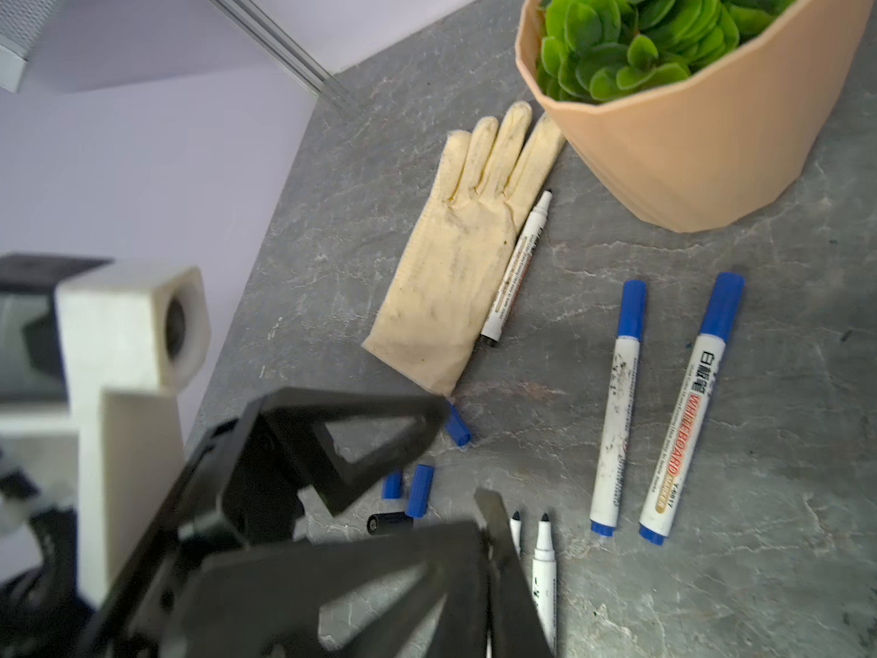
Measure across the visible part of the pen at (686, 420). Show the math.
True size ≈ 13.6 cm
Edges: (650, 541), (731, 273)
Size in pixels = sqrt((731 - 650)^2 + (541 - 273)^2) = 280 px
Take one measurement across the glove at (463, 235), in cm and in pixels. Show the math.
True size ≈ 24.5 cm
Edges: (402, 374), (522, 102)
Size in pixels = sqrt((522 - 402)^2 + (374 - 102)^2) = 297 px
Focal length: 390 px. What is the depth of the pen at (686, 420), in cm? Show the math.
Depth = focal length * true size / size in pixels = 390 * 13.6 / 280 = 18.9 cm
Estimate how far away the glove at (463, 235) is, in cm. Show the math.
Depth = focal length * true size / size in pixels = 390 * 24.5 / 297 = 32.2 cm
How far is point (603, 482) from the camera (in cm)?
21.1
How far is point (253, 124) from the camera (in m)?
0.64
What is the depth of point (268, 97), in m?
0.66
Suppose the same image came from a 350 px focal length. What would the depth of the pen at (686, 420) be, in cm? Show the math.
Depth = focal length * true size / size in pixels = 350 * 13.6 / 280 = 17.0 cm
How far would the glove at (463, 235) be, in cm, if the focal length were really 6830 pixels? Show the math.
Depth = focal length * true size / size in pixels = 6830 * 24.5 / 297 = 563.4 cm
